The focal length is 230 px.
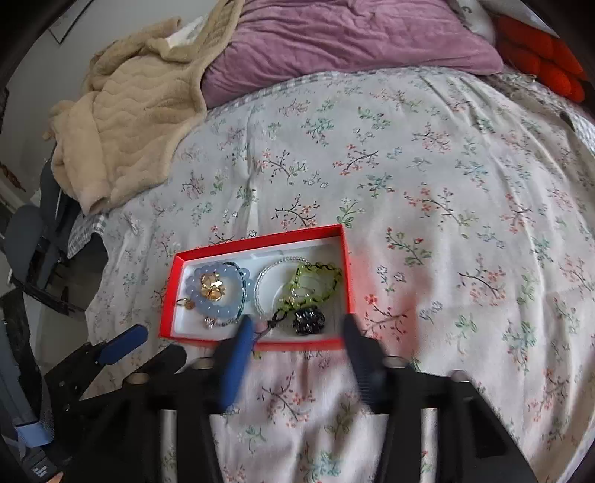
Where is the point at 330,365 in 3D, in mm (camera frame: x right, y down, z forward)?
(28, 90, 184)

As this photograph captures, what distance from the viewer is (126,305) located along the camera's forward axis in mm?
326

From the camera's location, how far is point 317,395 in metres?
0.174

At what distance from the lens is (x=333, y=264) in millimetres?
184

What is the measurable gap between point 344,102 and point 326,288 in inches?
11.38

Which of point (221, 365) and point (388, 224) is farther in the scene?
point (388, 224)

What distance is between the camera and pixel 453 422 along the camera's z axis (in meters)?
0.045

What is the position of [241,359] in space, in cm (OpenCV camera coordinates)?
(-2.3, 3.9, 8.4)

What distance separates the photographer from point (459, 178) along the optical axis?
209 millimetres

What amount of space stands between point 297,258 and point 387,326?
100mm

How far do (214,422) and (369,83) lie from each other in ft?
1.734

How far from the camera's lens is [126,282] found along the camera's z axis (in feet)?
1.166

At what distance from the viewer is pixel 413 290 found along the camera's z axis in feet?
0.616

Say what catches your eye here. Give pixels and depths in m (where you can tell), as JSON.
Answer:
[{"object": "dark charm", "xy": [309, 321], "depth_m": 0.165}, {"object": "green bracelet", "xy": [315, 283]}, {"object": "blue bead bracelet", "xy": [219, 298]}]

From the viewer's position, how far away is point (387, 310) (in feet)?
0.632

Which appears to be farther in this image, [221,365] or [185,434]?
[221,365]
